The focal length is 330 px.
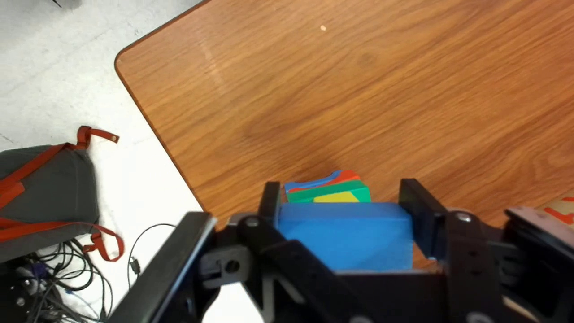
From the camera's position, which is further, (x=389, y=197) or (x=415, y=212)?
(x=389, y=197)

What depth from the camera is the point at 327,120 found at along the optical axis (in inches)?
12.68

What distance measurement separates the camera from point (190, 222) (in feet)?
0.376

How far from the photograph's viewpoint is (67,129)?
99.9 centimetres

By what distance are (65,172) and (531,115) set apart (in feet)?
3.434

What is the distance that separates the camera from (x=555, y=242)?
104 mm

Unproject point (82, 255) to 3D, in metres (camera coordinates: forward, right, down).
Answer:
(1.055, -0.652, 0.297)

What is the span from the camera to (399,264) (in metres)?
0.143

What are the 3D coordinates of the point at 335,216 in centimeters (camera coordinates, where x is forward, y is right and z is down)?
(14.4, 2.2, 2.3)

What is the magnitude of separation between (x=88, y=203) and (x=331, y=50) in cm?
96.0

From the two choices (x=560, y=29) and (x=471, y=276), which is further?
(x=560, y=29)

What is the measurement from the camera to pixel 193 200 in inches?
41.69

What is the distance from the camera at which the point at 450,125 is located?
327 millimetres

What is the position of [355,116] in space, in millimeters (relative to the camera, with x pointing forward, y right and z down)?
(323, 68, -45)

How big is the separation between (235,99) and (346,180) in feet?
0.431

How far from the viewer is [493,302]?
72 mm

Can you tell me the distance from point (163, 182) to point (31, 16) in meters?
0.597

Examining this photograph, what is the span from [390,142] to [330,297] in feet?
0.903

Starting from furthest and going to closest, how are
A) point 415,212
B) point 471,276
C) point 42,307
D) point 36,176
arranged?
point 42,307 > point 36,176 > point 415,212 > point 471,276

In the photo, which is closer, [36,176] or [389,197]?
[389,197]

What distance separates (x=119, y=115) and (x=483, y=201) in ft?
3.244

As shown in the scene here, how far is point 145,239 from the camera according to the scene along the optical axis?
1.069 meters

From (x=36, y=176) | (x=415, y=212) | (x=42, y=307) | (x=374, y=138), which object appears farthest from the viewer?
(x=42, y=307)
